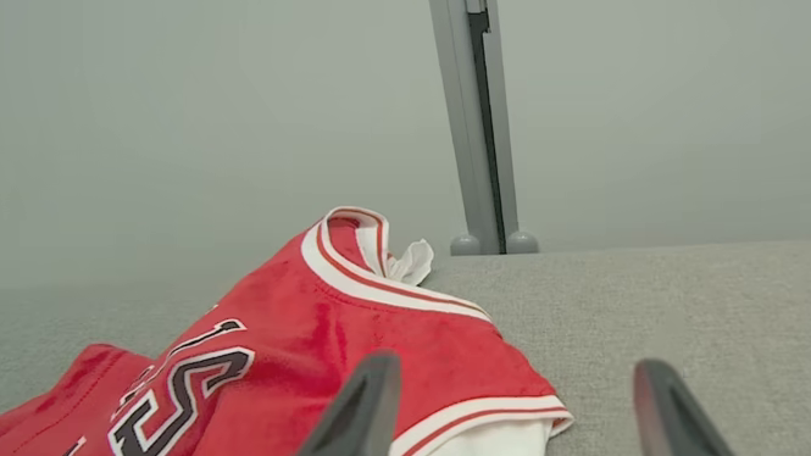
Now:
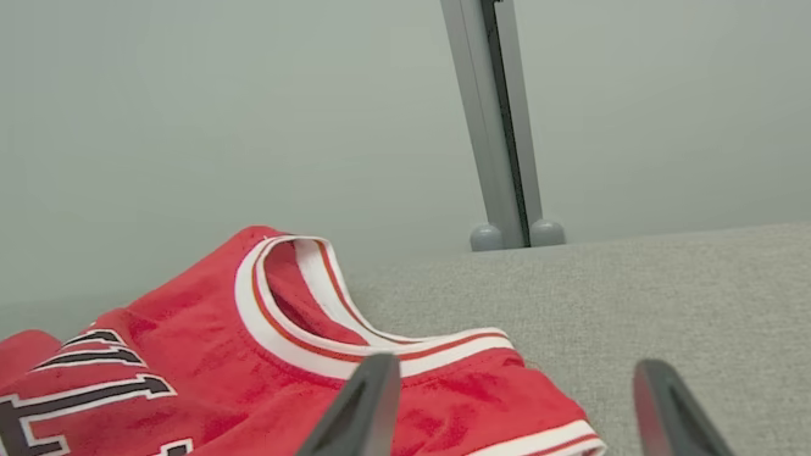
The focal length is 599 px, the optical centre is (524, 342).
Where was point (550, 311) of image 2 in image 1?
[523, 307]
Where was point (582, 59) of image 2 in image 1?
[560, 88]
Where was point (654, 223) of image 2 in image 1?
[621, 240]
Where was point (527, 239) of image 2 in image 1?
[503, 248]
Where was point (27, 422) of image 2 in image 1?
moved
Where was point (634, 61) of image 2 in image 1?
[607, 92]
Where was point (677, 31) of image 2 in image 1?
[646, 68]
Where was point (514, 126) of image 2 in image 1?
[495, 145]
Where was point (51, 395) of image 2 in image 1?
moved
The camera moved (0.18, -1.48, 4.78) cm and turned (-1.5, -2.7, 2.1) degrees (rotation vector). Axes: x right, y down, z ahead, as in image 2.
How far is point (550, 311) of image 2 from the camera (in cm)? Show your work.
Same point in image 1: (523, 307)
Lens distortion: small
With the camera's turn undone = (523, 307) rotated by (1.5, 2.7, -2.1) degrees = (550, 291)
Shift in y = 291 - 311 = -20 px
Pixels from centre = 291 - 342 = -51 px
Depth = (focal length * move down - pixels from centre * move ahead) / shift = (599 * (-1.48) - (-51) * 4.78) / (-20) = (-886.52 - (-243.78)) / (-20) = -642.74 / (-20) = 32.1 cm
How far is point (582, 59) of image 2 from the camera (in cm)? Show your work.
Same point in image 1: (560, 88)
Lens distortion: small
With the camera's turn undone = (560, 88) rotated by (1.5, 2.7, -2.1) degrees = (579, 67)
Shift in y = 67 - 59 = 8 px, too small to triangulate
Estimated depth: about 56.0 cm
